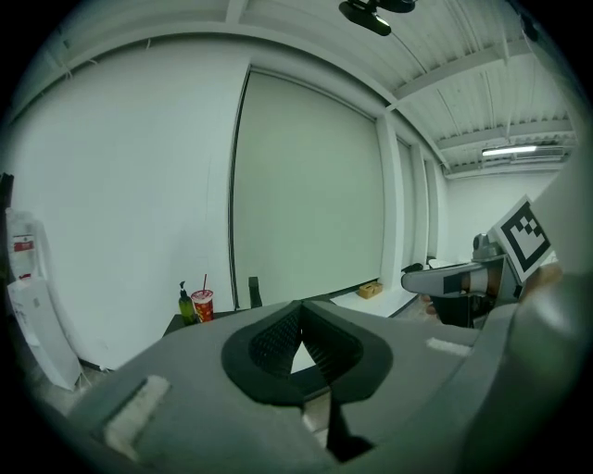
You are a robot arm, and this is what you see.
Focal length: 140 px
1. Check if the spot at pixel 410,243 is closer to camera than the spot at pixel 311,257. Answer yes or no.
no
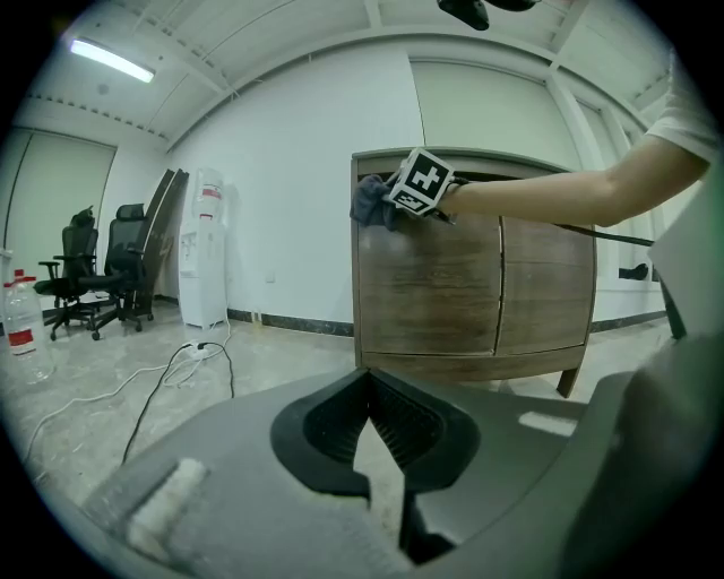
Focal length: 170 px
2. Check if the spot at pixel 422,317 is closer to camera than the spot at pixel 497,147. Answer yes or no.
yes
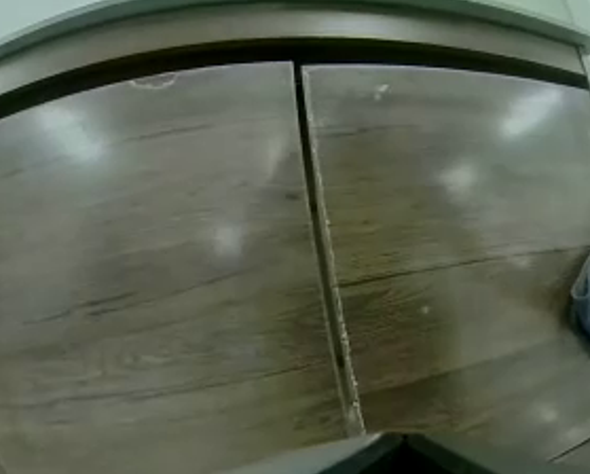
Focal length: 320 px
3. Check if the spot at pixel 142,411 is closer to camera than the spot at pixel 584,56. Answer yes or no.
yes
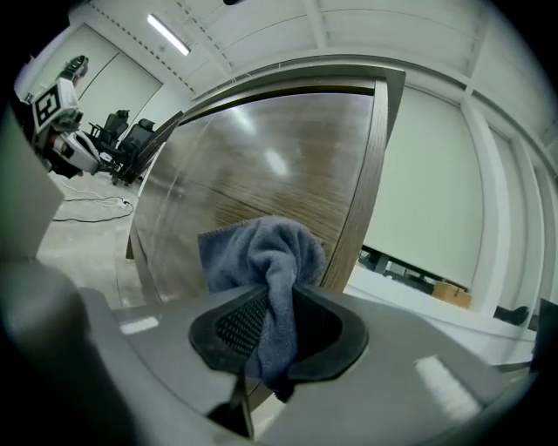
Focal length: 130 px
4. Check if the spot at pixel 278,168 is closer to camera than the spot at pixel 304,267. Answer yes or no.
no
